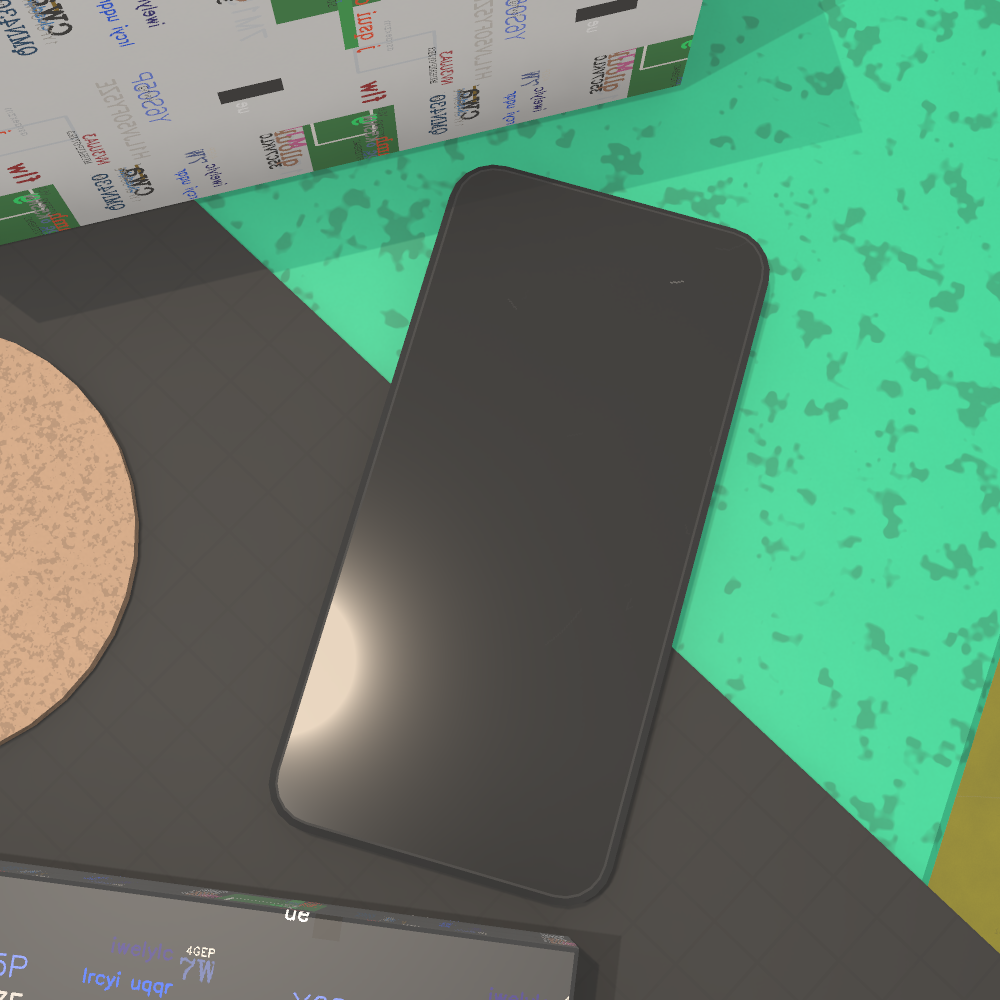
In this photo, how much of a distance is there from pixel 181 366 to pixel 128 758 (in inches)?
3.34

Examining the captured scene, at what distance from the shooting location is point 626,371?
0.351m

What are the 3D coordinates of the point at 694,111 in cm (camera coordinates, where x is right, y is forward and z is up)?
(4.4, 37.5, 8.8)

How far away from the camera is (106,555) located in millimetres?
346

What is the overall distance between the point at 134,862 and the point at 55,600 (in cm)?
5.7

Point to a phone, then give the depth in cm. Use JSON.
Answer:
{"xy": [523, 537], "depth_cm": 34.4}

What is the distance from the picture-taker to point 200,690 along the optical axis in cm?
34.5

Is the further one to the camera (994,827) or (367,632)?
(994,827)

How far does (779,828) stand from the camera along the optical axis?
34.0 centimetres

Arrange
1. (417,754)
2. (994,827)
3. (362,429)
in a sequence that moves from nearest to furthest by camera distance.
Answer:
(417,754), (362,429), (994,827)

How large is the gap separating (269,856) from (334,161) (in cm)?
15.1

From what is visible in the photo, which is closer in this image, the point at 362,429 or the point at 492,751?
the point at 492,751

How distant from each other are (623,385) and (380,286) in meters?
0.060

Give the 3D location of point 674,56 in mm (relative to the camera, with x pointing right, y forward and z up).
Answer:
(38, 357, 96)

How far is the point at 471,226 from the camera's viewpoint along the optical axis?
1.173 ft

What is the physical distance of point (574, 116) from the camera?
37.5cm

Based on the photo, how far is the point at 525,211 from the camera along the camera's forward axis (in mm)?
358

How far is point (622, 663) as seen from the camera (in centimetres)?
33.9
